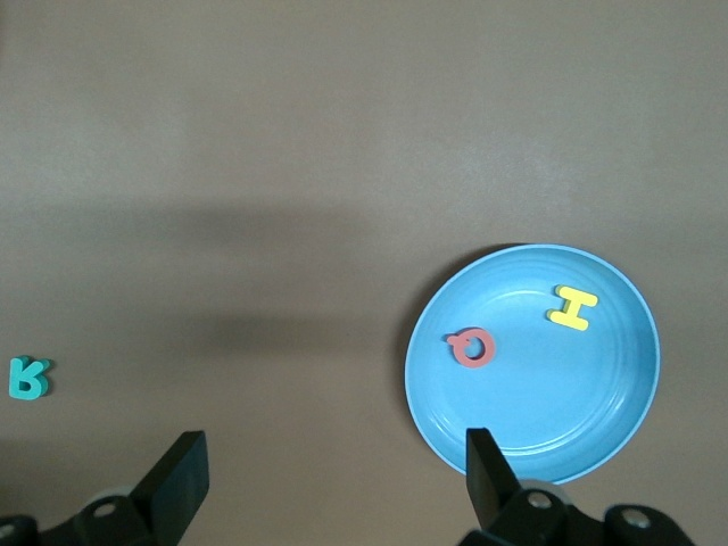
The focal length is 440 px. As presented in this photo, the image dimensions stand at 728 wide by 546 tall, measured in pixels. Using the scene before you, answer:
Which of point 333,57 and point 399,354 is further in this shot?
point 399,354

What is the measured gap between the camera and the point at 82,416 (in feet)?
1.19

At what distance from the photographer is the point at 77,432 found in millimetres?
365

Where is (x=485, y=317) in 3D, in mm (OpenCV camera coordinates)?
(94, 34, 348)

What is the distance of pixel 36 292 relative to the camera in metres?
0.35

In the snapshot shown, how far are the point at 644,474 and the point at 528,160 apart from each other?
0.941 feet

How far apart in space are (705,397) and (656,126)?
8.95 inches

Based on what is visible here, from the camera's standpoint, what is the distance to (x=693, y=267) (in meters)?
0.35

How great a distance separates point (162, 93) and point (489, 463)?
0.33m

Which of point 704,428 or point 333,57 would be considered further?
point 704,428

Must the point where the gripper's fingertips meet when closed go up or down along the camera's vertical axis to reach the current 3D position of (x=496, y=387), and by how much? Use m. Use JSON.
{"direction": "down", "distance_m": 0.032}

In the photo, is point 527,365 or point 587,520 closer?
point 587,520

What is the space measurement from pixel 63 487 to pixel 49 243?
0.685ft

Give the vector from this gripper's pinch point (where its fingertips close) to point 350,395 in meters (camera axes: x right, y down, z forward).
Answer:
(-0.002, 0.039, 0.199)

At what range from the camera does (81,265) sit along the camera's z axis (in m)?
0.34

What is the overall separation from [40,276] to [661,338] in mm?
503

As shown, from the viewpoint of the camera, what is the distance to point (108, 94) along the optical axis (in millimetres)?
325

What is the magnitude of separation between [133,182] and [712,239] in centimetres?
45.5

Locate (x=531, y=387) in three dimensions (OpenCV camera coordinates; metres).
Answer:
(0.135, 0.092, 0.358)

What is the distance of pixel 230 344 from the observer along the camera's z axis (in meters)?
0.35

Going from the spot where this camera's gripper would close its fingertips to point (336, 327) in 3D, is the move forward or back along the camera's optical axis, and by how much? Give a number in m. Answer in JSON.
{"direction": "forward", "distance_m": 0.190}

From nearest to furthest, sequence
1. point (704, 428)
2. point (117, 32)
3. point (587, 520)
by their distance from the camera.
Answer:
1. point (587, 520)
2. point (117, 32)
3. point (704, 428)

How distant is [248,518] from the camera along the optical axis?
379 millimetres

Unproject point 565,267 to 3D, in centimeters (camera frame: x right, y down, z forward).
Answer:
(15.3, -0.5, 33.8)

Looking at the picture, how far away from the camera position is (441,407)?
35.5cm

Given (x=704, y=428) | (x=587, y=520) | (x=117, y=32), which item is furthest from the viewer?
(x=704, y=428)

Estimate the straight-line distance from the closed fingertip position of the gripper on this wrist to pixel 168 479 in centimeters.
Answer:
6.2
